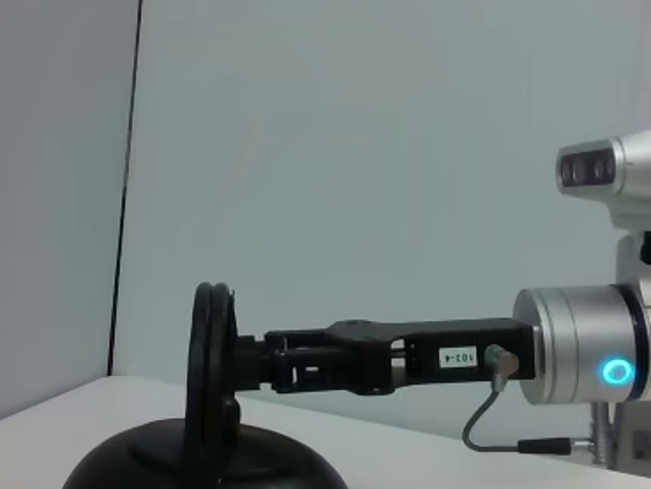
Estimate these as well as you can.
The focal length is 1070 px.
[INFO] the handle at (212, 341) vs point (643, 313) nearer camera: The handle at (212, 341)
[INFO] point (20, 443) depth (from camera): 69.7cm
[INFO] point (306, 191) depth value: 83.1cm
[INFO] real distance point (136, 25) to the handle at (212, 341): 47.9cm
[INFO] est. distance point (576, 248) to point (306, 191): 20.4cm
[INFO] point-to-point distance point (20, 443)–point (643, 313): 39.9cm
